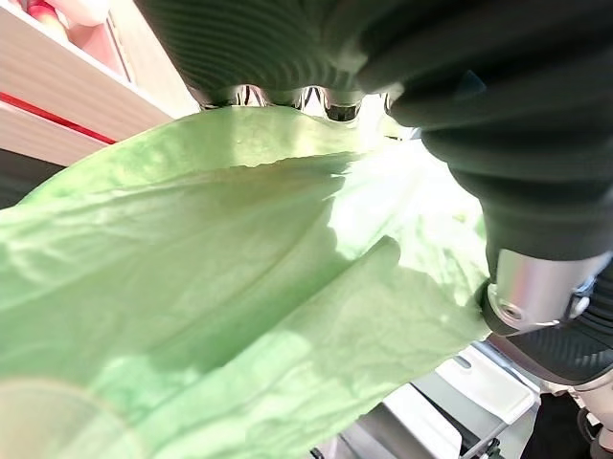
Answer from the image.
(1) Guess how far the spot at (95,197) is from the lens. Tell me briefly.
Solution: 0.101m or so.
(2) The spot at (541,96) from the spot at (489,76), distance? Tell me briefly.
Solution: Around 0.008m.
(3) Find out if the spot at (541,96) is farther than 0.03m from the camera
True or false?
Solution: true
